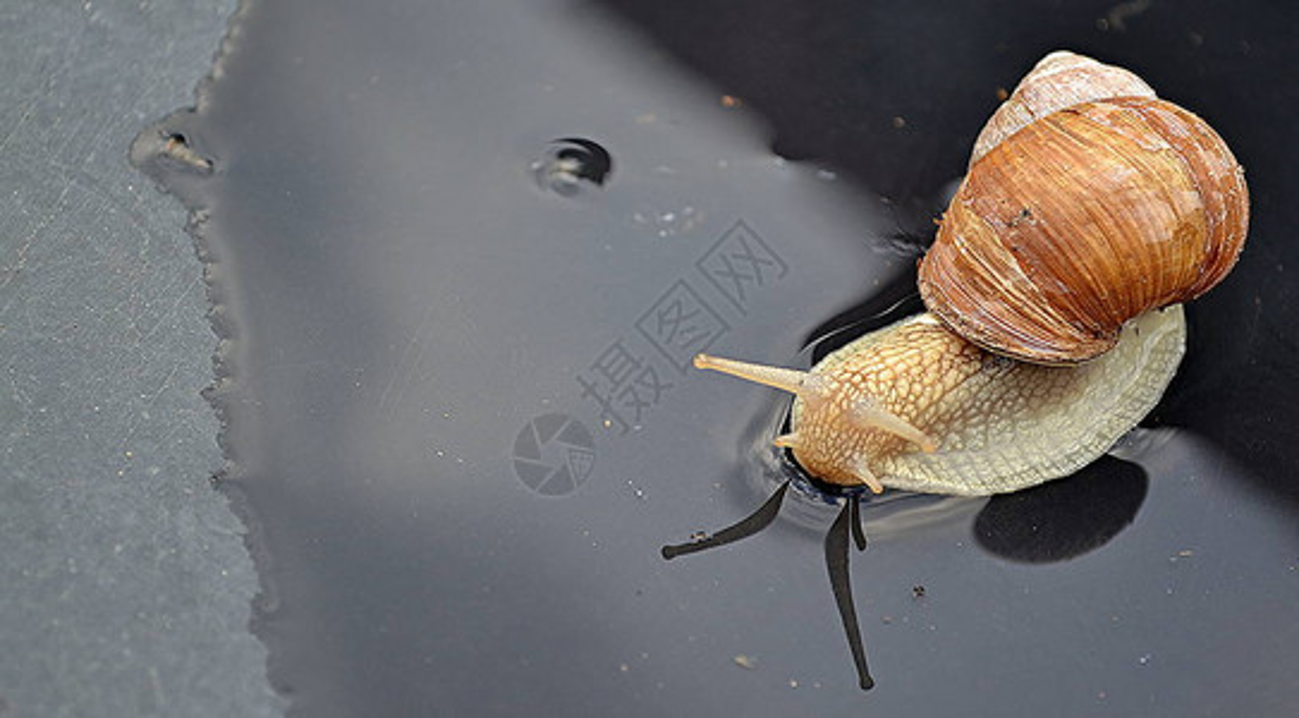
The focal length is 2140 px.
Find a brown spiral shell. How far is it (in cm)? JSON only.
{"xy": [1082, 216], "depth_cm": 22.2}
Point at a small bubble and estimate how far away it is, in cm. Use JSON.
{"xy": [572, 166], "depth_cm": 24.2}
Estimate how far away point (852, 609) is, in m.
0.224
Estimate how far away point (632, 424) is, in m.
0.231
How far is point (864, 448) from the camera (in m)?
0.231
